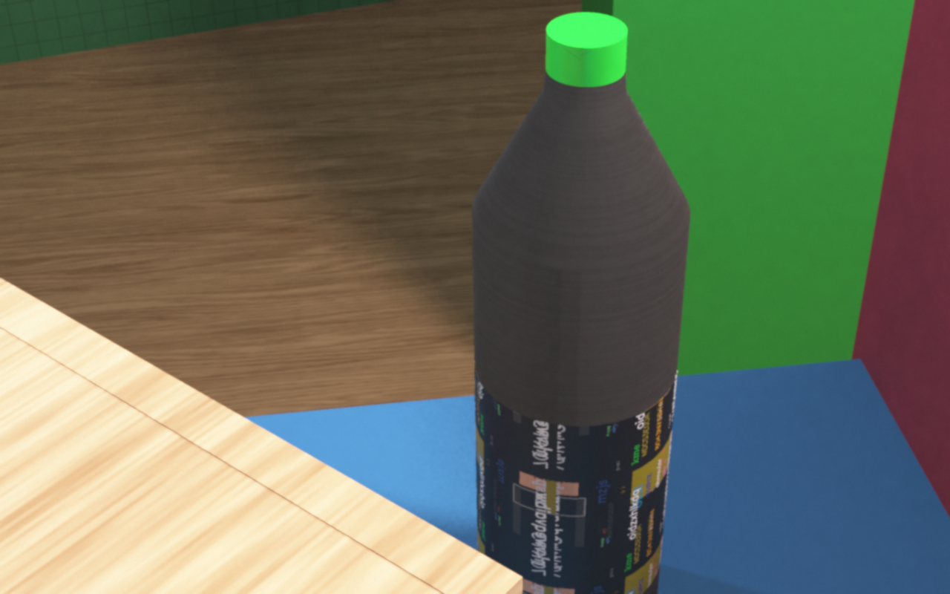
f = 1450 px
distance camera the bottle seen at (577, 328)
I need it in cm. 56.7 centimetres
Please report the distance between the lens and the point at (565, 500). I need it in cm. 62.1 centimetres
Tell me the distance from the viewpoint to the point at (552, 188). I need it in cm. 54.9 centimetres
Estimate depth: the point at (800, 582). I need it in cm. 73.2 centimetres
